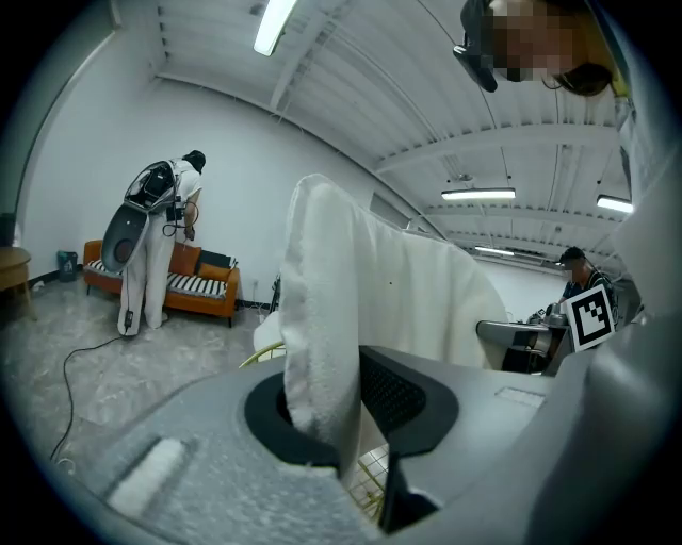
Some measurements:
[INFO] extra depth of the spot at pixel (306, 147) over the orange sofa at (201, 284): 76 centimeters
[INFO] the spot at pixel (396, 141) vs the spot at pixel (443, 274) farther: the spot at pixel (396, 141)
[INFO] greater camera distance (the spot at pixel (223, 139), the spot at pixel (384, 215)): the spot at pixel (384, 215)
[INFO] the spot at pixel (301, 318) observed depth: 8 centimeters
[INFO] distance from the orange sofa at (201, 284) to the spot at pixel (269, 148): 194 centimeters
[INFO] the spot at pixel (269, 148) range from camera: 180 centimeters
